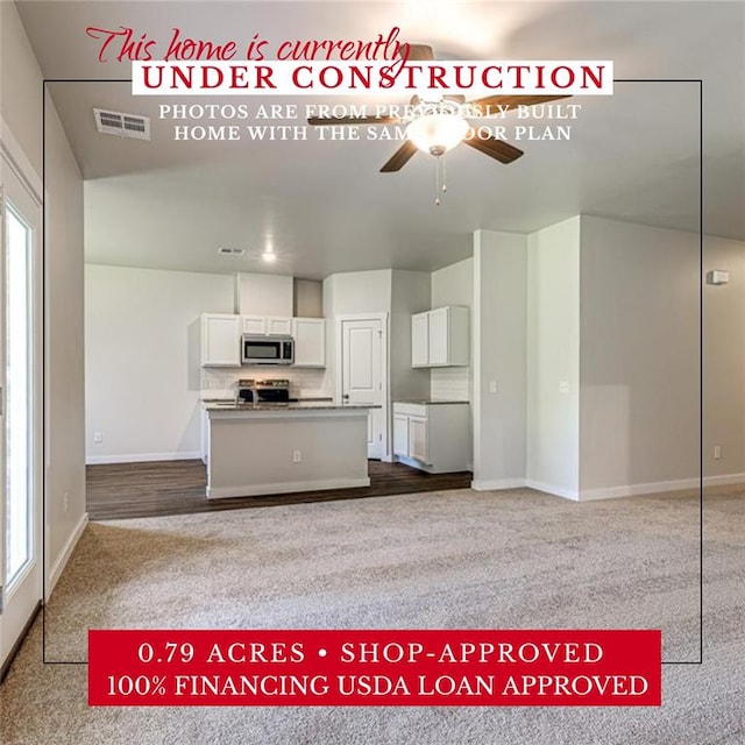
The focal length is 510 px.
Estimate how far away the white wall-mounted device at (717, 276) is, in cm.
537.5
